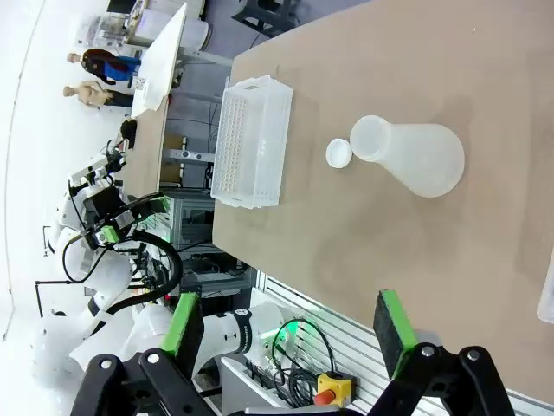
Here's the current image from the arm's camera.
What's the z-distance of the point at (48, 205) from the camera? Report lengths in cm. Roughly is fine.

359 centimetres

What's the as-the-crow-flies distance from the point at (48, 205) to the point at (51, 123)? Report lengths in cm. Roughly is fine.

116 centimetres

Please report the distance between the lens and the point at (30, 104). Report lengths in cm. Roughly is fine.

317 centimetres

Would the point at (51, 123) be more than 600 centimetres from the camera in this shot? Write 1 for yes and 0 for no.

0

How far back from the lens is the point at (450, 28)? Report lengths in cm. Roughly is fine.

37 centimetres

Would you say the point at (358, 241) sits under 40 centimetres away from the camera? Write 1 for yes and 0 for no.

0

